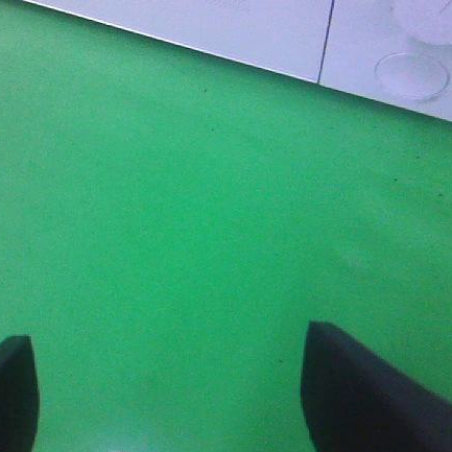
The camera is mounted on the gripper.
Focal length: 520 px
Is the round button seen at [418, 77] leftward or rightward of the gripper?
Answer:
right
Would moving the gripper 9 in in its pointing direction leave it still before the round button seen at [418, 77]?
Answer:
no
